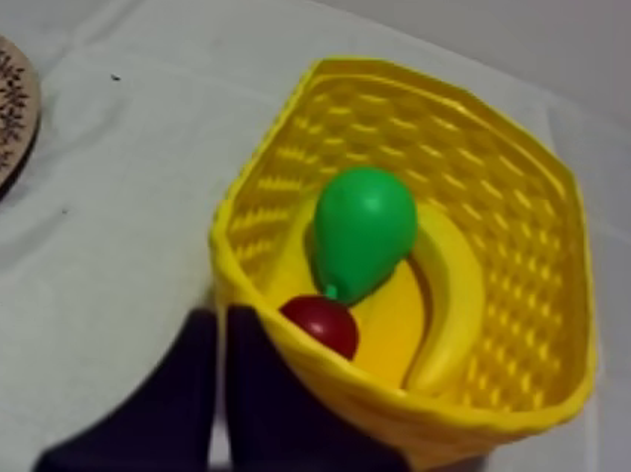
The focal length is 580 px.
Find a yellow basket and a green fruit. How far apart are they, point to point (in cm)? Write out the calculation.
Yellow basket: pixel (375, 116), depth ≈ 34.9 cm
Green fruit: pixel (365, 212), depth ≈ 31.1 cm
Difference in the image plane ≈ 6.0 cm
Depth difference = 34.9 - 31.1 = 3.8 cm
Distance = sqrt(difference in the image plane^2 + depth difference^2) = sqrt(6.0^2 + 3.8^2) = 7.1 cm
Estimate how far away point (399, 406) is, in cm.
17.8
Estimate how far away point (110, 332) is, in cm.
29.2
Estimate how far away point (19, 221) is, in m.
0.330
